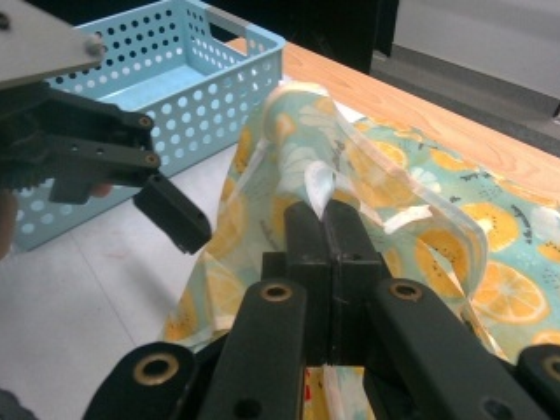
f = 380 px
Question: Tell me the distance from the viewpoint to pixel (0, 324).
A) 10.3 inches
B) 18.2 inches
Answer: A) 10.3 inches

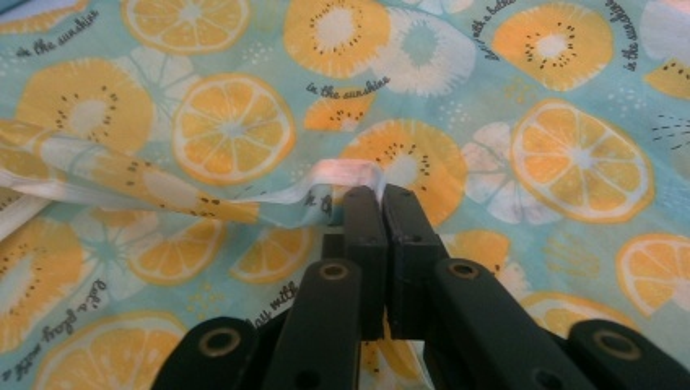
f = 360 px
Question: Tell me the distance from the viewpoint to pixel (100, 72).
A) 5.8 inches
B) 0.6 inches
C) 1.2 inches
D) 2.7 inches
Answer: A) 5.8 inches

